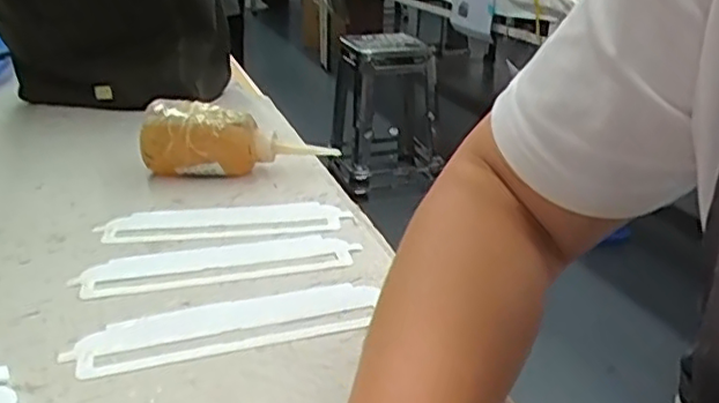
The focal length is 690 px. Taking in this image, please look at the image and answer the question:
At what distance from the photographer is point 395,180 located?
2.114m

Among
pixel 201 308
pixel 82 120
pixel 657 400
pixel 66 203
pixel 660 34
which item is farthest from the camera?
pixel 657 400

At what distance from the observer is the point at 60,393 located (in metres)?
0.351

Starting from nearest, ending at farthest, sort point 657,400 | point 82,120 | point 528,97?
point 528,97
point 82,120
point 657,400

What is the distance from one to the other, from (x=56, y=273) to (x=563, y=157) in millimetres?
344

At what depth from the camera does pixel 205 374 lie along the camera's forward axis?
1.197 ft

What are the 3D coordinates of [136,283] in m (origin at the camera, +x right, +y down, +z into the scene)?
(-0.145, 0.053, 0.449)

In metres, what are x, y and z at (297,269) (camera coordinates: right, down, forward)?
(-0.041, 0.046, 0.461)

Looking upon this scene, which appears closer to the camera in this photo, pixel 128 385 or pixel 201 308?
pixel 128 385

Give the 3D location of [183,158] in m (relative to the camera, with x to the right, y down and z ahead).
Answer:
(-0.152, -0.037, 0.593)

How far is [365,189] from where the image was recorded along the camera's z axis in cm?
211.6

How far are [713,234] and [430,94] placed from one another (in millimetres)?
1820

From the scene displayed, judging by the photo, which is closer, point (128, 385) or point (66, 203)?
point (128, 385)

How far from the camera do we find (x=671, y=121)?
265mm

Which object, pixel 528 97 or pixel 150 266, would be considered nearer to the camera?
pixel 528 97

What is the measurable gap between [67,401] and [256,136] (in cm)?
30.6

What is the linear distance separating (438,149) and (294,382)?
5.706 ft

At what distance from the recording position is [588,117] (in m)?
0.276

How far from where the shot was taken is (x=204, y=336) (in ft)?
1.295

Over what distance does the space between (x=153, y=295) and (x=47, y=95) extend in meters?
0.444

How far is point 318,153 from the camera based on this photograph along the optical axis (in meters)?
0.613

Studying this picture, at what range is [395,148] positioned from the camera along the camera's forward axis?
2.317m

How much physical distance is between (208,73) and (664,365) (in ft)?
3.453
